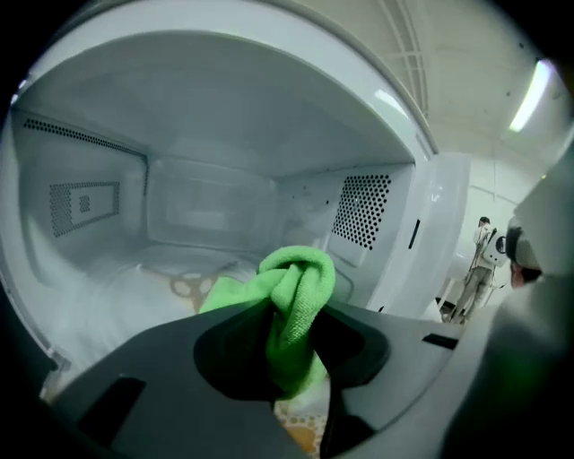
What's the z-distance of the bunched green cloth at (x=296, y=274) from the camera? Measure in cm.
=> 9.1 centimetres
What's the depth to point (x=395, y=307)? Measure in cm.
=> 9.6 centimetres
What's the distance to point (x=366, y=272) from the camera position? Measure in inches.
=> 3.7 inches
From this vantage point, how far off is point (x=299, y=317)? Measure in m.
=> 0.070 metres
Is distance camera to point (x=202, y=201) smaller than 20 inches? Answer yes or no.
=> yes
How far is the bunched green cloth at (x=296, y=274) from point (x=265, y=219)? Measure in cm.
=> 23.2 centimetres
